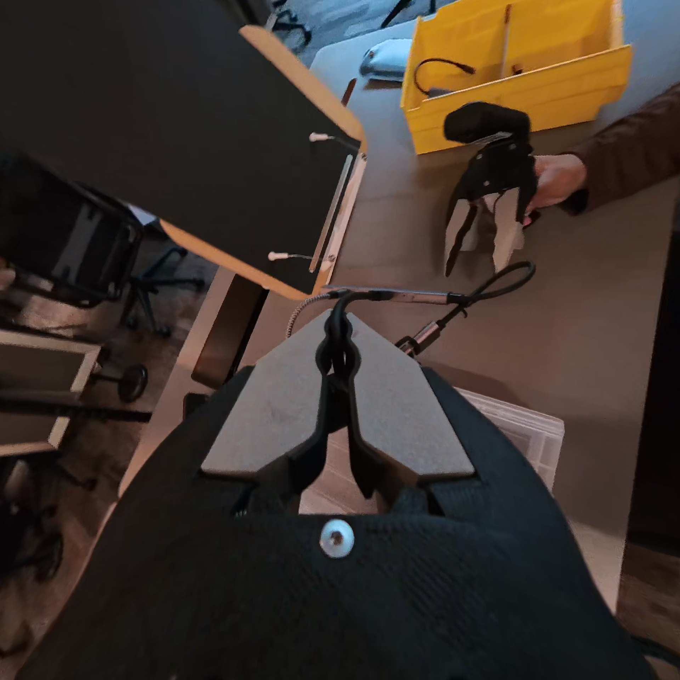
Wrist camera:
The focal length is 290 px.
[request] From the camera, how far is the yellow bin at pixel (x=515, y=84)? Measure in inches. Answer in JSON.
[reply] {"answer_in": 15.7}
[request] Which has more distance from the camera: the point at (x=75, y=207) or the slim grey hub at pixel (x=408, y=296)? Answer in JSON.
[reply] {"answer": "point at (x=75, y=207)"}
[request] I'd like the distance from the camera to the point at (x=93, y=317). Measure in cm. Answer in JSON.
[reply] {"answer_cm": 229.3}
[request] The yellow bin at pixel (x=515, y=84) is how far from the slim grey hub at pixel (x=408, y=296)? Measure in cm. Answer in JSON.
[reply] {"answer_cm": 42.6}
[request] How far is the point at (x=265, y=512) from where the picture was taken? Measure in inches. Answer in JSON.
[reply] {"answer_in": 2.2}
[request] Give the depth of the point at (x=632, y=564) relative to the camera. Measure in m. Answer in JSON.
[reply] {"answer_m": 0.794}
